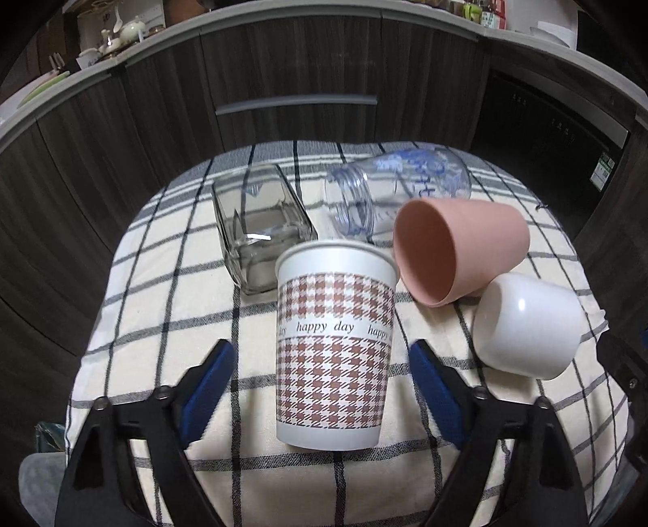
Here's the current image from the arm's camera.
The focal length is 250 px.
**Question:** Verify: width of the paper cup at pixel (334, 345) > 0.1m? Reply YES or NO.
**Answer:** NO

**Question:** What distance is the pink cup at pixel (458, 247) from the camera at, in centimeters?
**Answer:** Along the camera's viewing axis, the pink cup at pixel (458, 247) is 12.2cm out.

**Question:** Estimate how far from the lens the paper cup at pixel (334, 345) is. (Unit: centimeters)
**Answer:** Seen from the camera, the paper cup at pixel (334, 345) lies at a depth of 9.9cm.

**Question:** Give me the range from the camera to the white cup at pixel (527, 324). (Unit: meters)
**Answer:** The camera is separated from the white cup at pixel (527, 324) by 0.101m.

